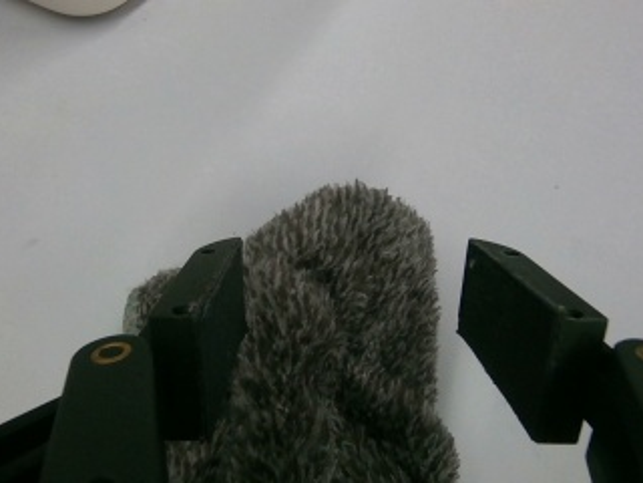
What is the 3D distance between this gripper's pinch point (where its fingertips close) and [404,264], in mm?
31

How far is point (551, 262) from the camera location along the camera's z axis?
174 mm

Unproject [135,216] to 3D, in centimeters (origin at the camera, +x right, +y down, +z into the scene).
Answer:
(-7.8, -1.1, 18.1)

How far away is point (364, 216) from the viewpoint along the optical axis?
0.140 meters

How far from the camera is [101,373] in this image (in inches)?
2.42

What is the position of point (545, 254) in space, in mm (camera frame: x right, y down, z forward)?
(90, 5, 176)

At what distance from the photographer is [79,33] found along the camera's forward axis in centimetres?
22.4

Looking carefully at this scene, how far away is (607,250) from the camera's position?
17.7 cm

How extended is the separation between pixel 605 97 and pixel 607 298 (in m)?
0.104

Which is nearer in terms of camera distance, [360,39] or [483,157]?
[483,157]

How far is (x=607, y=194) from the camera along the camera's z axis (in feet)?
0.616

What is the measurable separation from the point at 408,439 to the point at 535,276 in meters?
0.051

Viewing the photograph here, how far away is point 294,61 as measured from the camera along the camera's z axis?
21.8 cm

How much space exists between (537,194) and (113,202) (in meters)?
0.181

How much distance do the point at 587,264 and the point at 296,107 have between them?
0.142 meters

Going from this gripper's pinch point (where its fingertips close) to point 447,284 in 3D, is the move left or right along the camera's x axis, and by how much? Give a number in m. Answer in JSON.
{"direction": "right", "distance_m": 0.040}

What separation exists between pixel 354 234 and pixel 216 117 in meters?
0.105

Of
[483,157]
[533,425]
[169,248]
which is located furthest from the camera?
[483,157]

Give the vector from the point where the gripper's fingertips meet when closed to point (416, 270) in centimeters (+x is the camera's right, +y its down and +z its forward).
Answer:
(2.2, 0.3, 2.7)

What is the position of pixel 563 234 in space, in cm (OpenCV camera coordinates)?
(10.0, -0.3, 18.0)

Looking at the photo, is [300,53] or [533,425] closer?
[533,425]

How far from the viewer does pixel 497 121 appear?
0.667 ft

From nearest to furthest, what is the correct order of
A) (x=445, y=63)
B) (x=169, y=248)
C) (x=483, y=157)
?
(x=169, y=248)
(x=483, y=157)
(x=445, y=63)

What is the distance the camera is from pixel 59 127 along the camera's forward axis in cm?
19.9

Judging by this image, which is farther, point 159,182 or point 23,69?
point 23,69

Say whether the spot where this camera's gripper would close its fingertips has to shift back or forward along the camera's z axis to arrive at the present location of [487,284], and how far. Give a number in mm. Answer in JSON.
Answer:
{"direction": "back", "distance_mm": 19}

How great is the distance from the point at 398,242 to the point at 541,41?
0.161 meters
